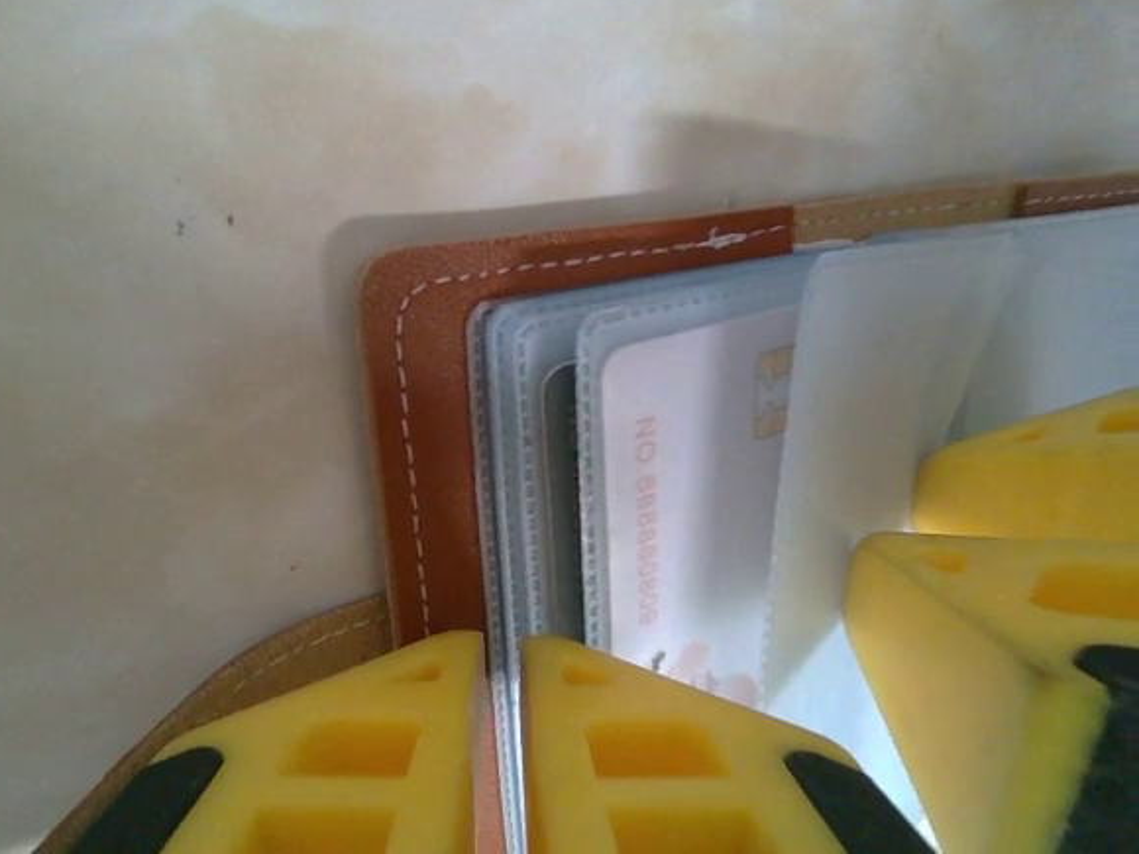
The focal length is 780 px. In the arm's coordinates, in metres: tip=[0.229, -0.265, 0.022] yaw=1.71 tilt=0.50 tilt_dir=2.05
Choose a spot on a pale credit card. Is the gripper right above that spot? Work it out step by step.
Pale credit card: pixel (692, 503)
Spot straight below the gripper: (496, 661)
Error right in the picture ≈ 0.024 m
Error up in the picture ≈ 0.019 m
Picture right, in the arm's axes = (cos(yaw), sin(yaw)) = (cos(1.71), sin(1.71)) = (-0.139, 0.990)
Picture up, in the arm's axes = (-sin(yaw), cos(yaw)) = (-0.990, -0.139)
Move = error right × picture right + error up × picture up = 0.024 × (-0.139, 0.990) + 0.019 × (-0.990, -0.139) = (-0.022, 0.021) m
Target = tip + move = (0.229, -0.265) + (-0.022, 0.021) = (0.207, -0.244) m
Length of the move = √((-0.022)² + 0.021²) = 0.030 m
Lined up (within 0.02 m)? 0.030 ≥ 0.02, so no
